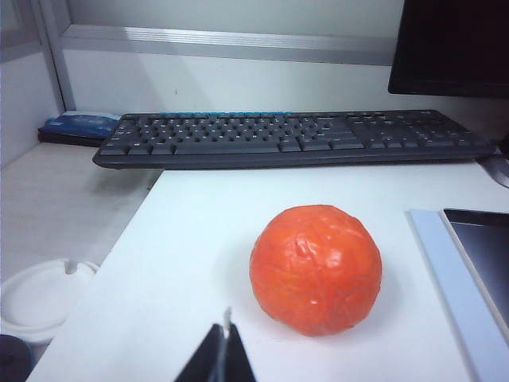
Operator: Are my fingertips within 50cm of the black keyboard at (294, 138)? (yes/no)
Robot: Yes.
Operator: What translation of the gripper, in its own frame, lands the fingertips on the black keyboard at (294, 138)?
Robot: 4.4cm to the right, 6.5cm down and 32.4cm forward.
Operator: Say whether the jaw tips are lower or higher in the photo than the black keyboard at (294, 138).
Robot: Lower.
